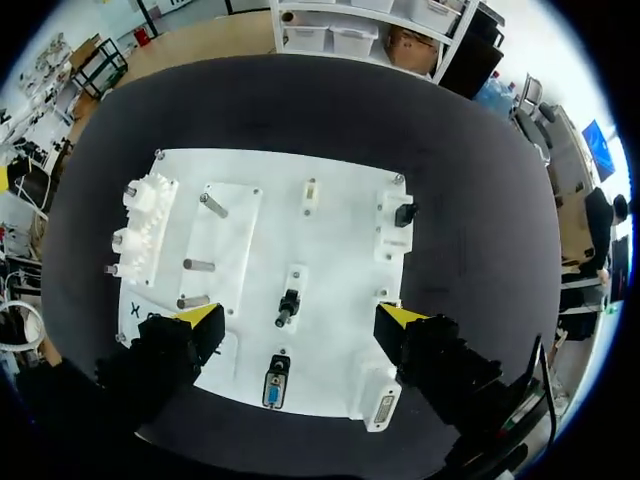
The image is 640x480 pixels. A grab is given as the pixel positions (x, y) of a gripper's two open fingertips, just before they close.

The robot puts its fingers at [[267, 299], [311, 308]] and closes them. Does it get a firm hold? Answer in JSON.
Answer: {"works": true}

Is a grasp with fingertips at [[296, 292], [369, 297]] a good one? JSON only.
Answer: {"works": false, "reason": "finger_hits_object"}

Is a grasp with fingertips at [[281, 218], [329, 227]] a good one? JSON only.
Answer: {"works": false, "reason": "misses"}

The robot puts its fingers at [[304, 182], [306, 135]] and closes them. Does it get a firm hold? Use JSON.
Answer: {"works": false, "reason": "misses"}

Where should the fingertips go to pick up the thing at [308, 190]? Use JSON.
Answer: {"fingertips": [[291, 194], [330, 201]]}

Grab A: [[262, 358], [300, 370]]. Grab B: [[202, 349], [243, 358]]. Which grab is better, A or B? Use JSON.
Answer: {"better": "A", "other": "misses"}

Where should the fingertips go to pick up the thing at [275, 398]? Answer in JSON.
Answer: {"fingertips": [[255, 370], [302, 379]]}

